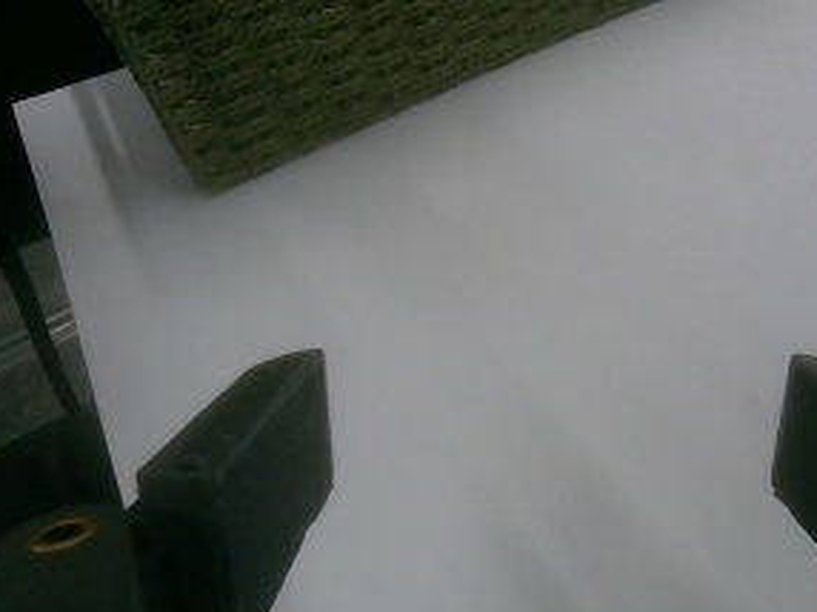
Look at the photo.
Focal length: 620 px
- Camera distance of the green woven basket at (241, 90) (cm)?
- Approx. 30.2 cm.
